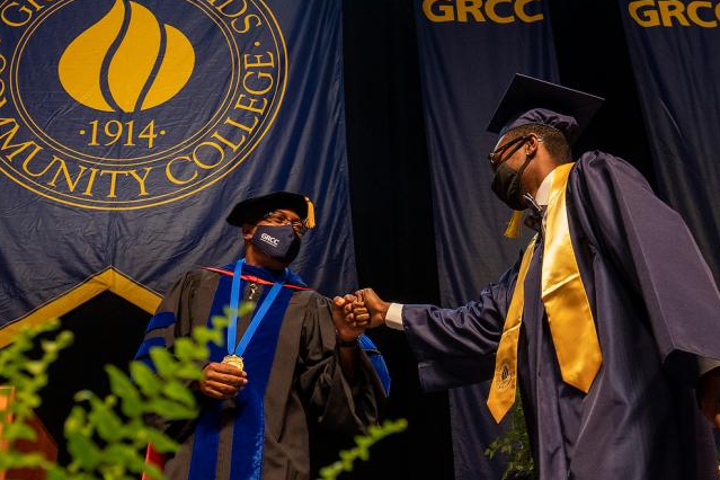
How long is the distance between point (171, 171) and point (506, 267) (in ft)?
5.27

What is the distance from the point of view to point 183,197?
3888 millimetres

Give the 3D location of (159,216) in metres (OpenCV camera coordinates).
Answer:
(-0.91, -0.11, 3.84)

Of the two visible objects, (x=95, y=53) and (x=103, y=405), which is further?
(x=95, y=53)

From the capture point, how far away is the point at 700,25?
14.6 feet

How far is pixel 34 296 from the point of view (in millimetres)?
3617

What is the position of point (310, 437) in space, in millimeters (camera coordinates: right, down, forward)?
(-232, 924, 3948)

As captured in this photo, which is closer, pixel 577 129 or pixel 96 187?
pixel 577 129

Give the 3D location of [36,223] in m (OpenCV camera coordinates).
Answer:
(-1.45, -0.07, 3.78)

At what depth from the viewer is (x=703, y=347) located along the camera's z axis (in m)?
1.80

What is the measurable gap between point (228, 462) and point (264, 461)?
0.39 ft

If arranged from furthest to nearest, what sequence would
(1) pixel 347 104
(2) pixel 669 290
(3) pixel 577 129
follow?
1. (1) pixel 347 104
2. (3) pixel 577 129
3. (2) pixel 669 290

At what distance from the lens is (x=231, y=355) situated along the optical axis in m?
2.94

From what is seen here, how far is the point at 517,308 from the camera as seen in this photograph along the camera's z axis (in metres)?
2.47

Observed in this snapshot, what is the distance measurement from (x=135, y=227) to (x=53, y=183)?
0.45 m

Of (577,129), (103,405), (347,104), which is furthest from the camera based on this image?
(347,104)

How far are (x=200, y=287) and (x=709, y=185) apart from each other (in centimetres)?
242

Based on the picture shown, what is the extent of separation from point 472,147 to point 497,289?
1375 millimetres

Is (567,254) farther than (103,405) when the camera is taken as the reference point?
Yes

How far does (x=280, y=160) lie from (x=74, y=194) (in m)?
0.95

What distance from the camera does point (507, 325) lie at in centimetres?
246

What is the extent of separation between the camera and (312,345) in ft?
10.5

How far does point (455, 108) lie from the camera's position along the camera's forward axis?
420cm
